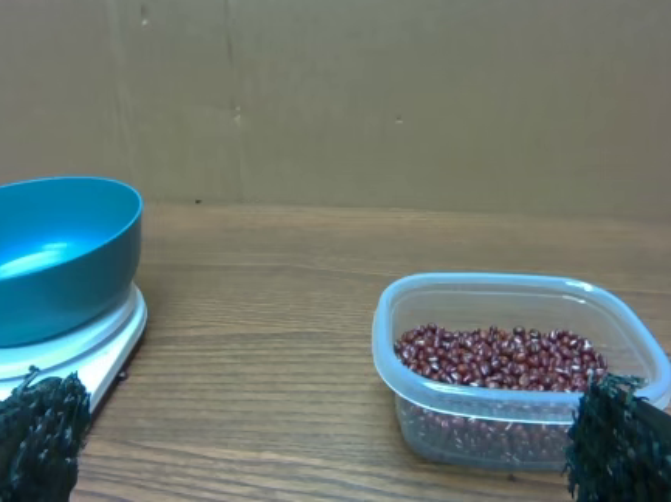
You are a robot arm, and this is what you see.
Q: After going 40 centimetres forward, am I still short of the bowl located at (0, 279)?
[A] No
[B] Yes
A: [A] No
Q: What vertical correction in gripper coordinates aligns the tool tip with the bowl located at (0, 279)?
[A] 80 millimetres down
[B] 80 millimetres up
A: [A] 80 millimetres down
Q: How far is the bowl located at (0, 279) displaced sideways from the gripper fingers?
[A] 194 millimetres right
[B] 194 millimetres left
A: [B] 194 millimetres left
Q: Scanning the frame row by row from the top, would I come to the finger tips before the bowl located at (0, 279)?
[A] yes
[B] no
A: [B] no
